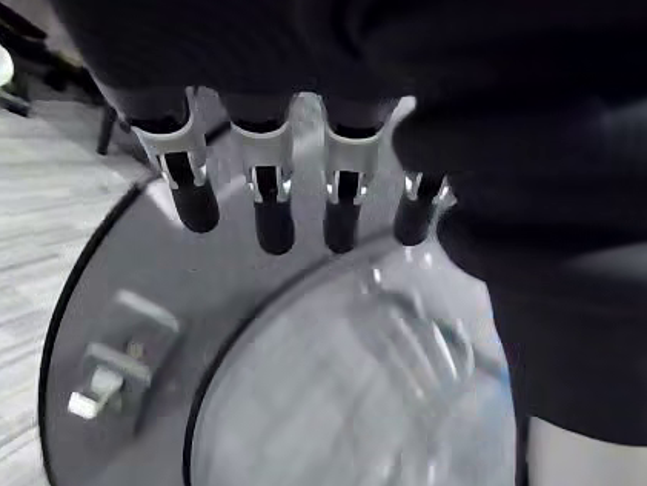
### Pixel <641, 463> and pixel <255, 262>: which of them is farther from the lens?
Pixel <255, 262>.

### How far from the camera would you say pixel <308, 343> is?
Approximately 9.9 inches.

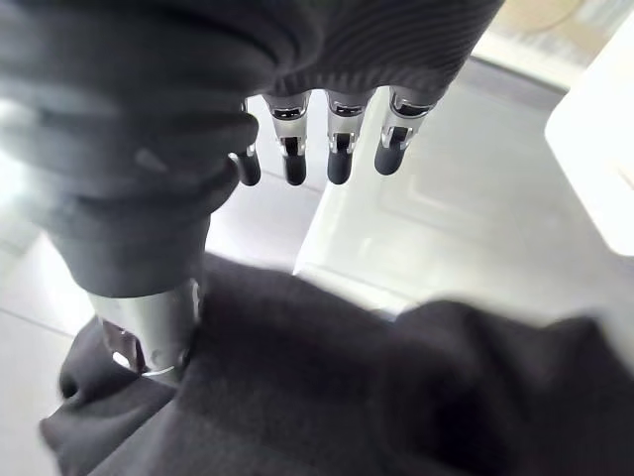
### The cloth at pixel <347, 377> and pixel <291, 74>: which of them is farther from the lens?
The cloth at pixel <347, 377>.

### How far from the camera would you say pixel <297, 330> is?
Approximately 4.1 inches.

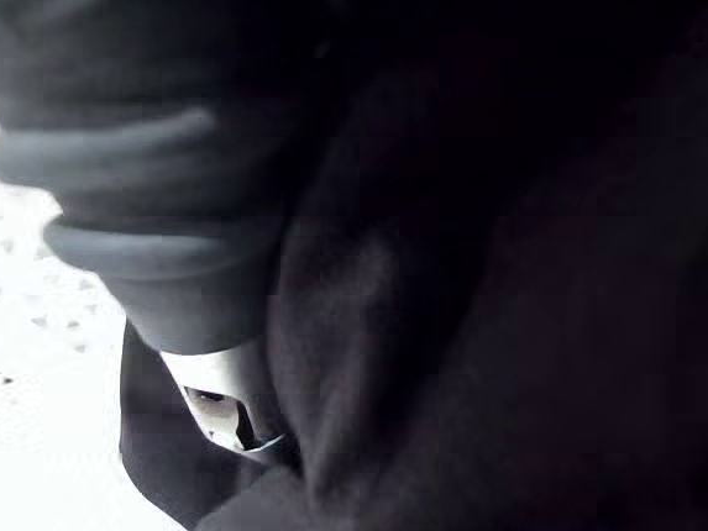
### How far from the camera would you say the black clothes at pixel <520, 289> is?
Approximately 2.4 inches.

